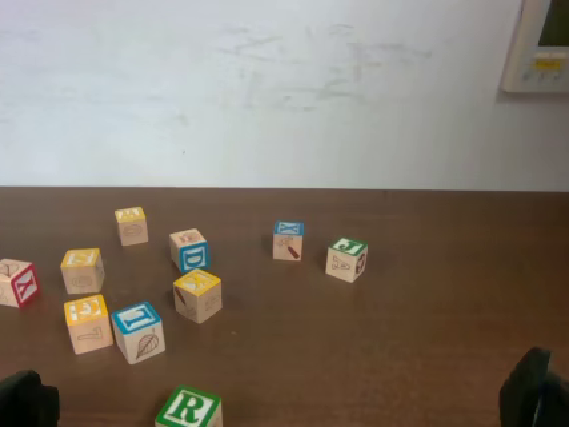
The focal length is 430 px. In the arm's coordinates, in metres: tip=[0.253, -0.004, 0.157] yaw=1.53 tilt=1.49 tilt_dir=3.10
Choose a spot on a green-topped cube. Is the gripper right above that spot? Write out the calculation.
Green-topped cube: at (188, 422)
Spot straight below the gripper: below the picture
Offset right in the picture: about -0.041 m
Offset up in the picture: about 0.100 m
Picture right, in the arm's axes = (cos(yaw), sin(yaw)) = (cos(1.53), sin(1.53)) = (0.041, 0.999)
Picture up, in the arm's axes = (-sin(yaw), cos(yaw)) = (-0.999, 0.041)
Move = offset right * picture right + offset up * picture up = -0.041 * (0.041, 0.999) + 0.100 * (-0.999, 0.041) = (-0.102, -0.037) m
Goal = tip + move = (0.253, -0.004) + (-0.102, -0.037) = (0.151, -0.041) m
Length of the move = sqrt((-0.102)^2 + (-0.037)^2) = 0.109 m
Lined up (within 0.02 m)? 0.109 >= 0.02, so no
